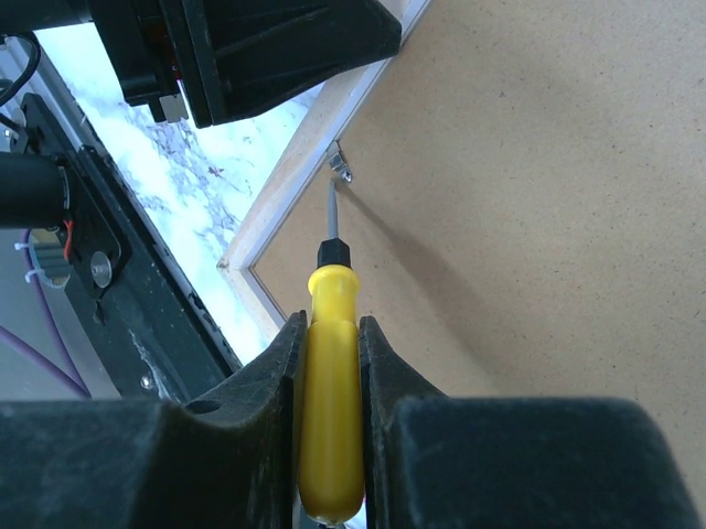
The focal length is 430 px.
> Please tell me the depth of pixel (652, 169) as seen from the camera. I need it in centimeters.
Looks like 13.6 cm.
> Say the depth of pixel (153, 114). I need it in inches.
Roughly 5.1 in.
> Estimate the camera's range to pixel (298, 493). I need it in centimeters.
Maybe 8.8 cm.
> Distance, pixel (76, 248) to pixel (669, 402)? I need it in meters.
About 0.423 m.
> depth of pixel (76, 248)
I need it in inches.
14.7 in from the camera.
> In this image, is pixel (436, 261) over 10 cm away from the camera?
yes
